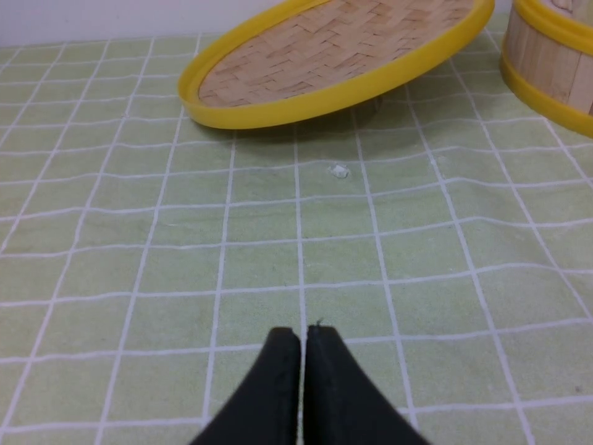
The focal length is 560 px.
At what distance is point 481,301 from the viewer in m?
0.298

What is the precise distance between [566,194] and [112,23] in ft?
1.563

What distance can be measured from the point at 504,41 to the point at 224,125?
256 millimetres

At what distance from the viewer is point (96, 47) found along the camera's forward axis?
1.926 ft

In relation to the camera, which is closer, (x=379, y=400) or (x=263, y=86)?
(x=379, y=400)

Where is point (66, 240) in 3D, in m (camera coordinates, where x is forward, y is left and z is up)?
(0.358, 0.148, -0.011)

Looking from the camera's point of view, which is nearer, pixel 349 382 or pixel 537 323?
pixel 349 382

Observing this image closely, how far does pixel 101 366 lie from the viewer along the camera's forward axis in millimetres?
283

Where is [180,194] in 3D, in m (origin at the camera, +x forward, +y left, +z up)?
(0.387, 0.081, 0.019)

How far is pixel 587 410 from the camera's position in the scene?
0.249 m

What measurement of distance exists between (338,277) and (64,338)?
15.3 centimetres

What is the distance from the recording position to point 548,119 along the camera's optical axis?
0.429m

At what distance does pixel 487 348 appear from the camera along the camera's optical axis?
0.277 meters

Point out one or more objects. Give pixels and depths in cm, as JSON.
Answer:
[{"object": "basket", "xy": [590, 81], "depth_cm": 39.0}]

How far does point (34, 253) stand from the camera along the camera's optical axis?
1.149 feet

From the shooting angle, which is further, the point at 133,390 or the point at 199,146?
the point at 199,146

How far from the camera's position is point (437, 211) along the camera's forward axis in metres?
0.354

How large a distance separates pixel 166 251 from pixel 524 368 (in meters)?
0.211
